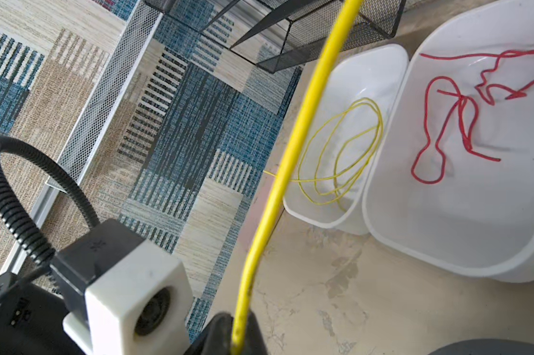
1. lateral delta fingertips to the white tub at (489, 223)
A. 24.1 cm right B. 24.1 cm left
A
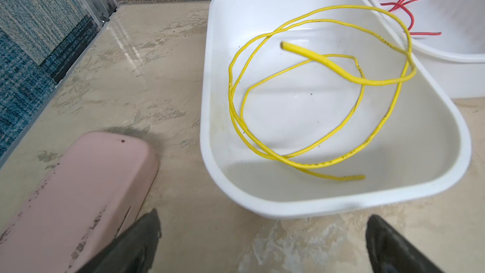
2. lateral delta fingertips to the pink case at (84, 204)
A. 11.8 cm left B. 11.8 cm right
A
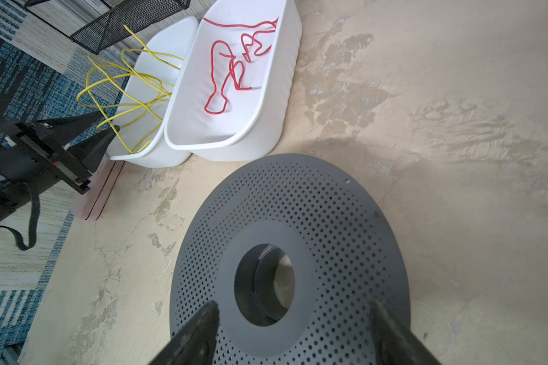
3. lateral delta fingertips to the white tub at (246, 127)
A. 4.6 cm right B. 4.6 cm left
B
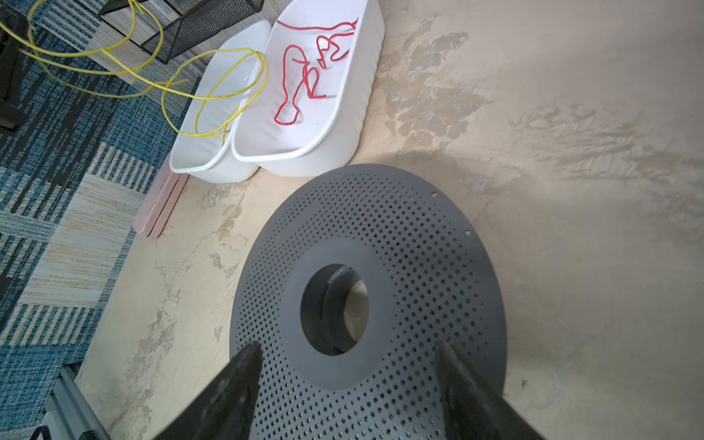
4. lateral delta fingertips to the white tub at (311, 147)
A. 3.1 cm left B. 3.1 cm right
A
